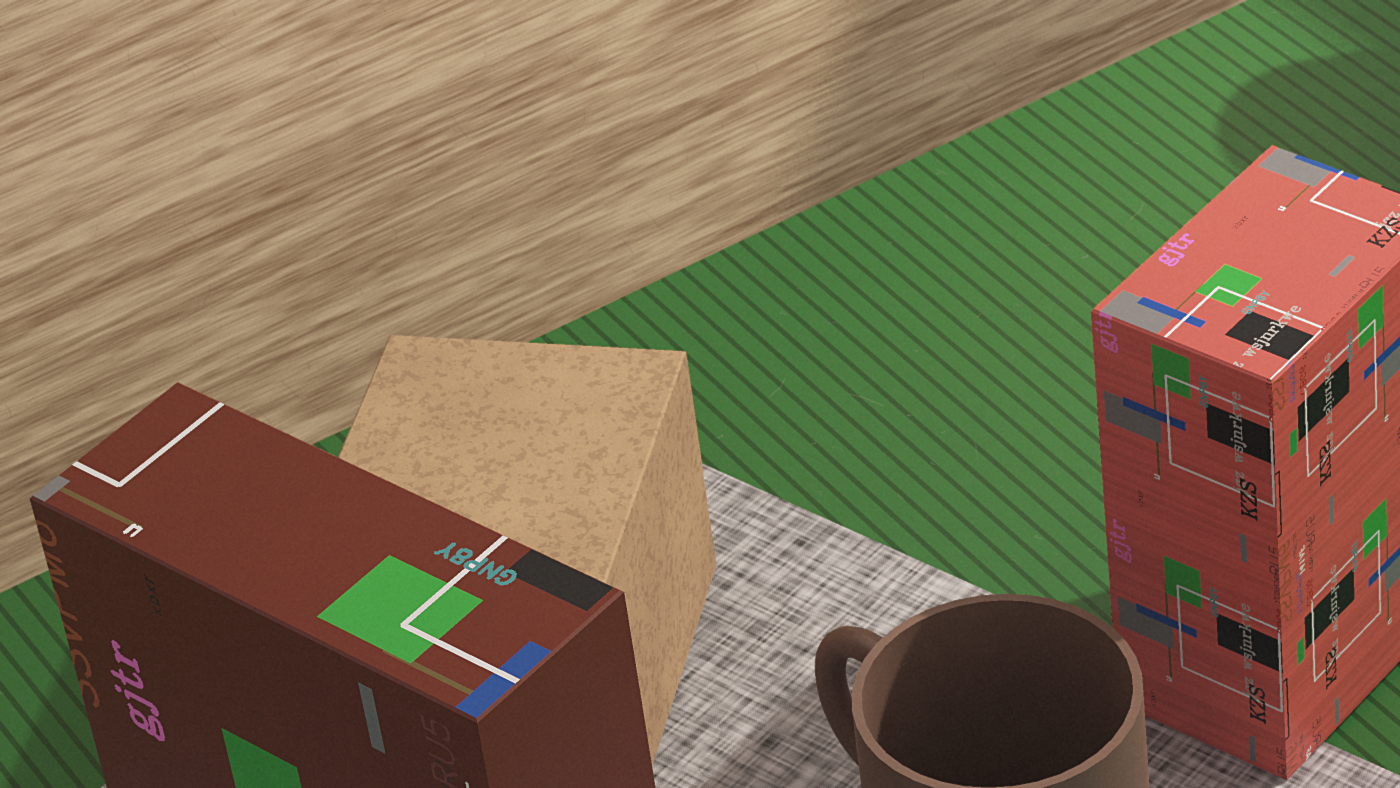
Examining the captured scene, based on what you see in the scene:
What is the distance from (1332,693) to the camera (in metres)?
1.435

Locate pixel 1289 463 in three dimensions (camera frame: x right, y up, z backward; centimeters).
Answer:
(17.6, -2.1, -135.5)

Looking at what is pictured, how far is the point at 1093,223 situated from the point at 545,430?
29.7cm

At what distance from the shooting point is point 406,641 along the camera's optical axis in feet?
3.932

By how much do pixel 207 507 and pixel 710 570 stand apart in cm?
31.5

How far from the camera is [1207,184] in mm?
1678

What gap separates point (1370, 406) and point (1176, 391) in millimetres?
68

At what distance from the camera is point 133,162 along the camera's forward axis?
180.0cm

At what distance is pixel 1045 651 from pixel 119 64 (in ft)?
1.794

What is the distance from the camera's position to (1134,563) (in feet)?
4.655

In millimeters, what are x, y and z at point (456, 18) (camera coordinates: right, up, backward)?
(-99, 153, -1852)

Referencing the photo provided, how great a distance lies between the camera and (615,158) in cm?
193.9

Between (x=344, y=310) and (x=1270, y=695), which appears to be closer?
(x=1270, y=695)

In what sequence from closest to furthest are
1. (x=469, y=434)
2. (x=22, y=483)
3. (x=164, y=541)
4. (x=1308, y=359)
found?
(x=164, y=541) < (x=1308, y=359) < (x=469, y=434) < (x=22, y=483)

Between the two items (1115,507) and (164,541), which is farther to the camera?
(1115,507)

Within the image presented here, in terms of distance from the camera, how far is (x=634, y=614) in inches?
56.43

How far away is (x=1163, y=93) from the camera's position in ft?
5.659
